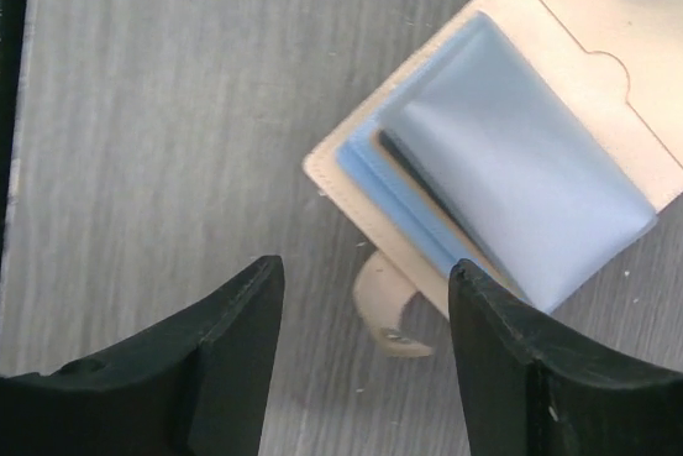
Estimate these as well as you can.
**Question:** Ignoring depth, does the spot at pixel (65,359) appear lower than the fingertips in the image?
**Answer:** yes

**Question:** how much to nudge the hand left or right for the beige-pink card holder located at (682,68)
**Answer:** right by 0.114 m

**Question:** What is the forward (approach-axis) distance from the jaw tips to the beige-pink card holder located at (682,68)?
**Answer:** 0.077 m

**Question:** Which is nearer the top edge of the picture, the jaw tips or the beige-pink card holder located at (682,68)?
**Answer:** the beige-pink card holder located at (682,68)

